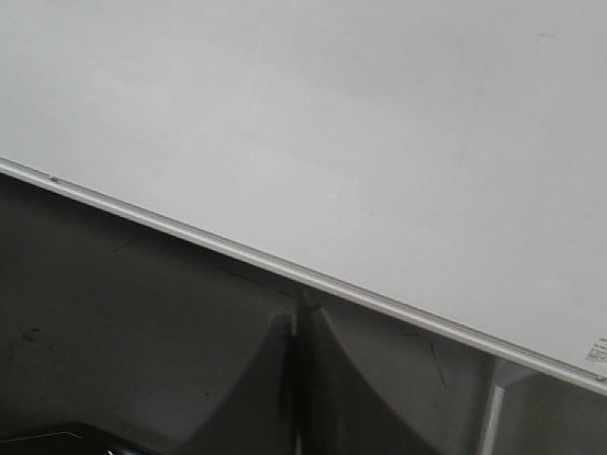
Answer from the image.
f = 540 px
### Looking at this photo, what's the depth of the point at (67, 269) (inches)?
The point at (67, 269) appears at a camera distance of 48.0 inches.

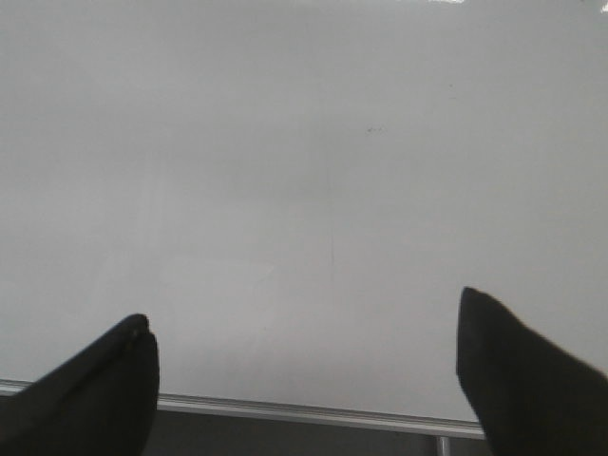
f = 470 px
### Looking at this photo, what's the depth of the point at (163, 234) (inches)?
The point at (163, 234) appears at a camera distance of 13.6 inches.

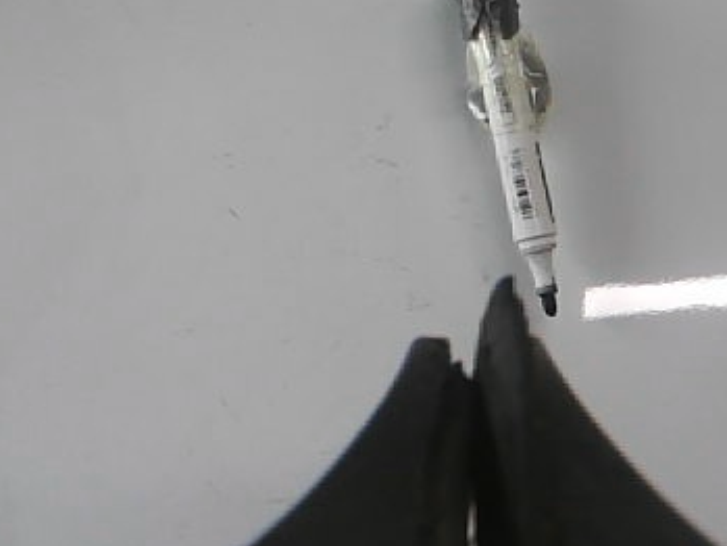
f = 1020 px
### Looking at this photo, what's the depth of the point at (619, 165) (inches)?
The point at (619, 165) appears at a camera distance of 13.9 inches.

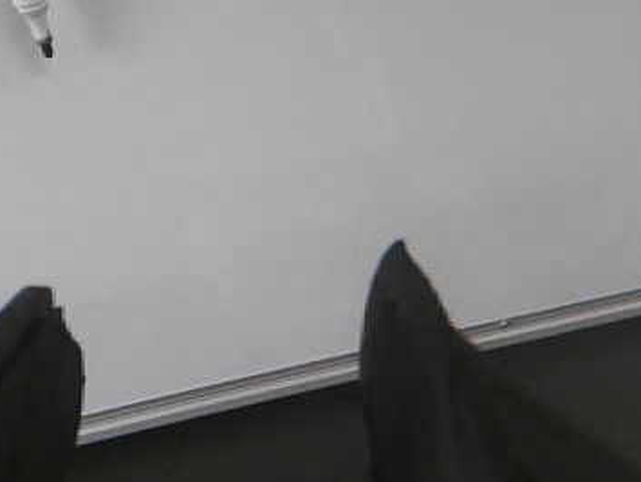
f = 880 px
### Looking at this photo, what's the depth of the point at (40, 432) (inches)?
The point at (40, 432) appears at a camera distance of 4.0 inches.

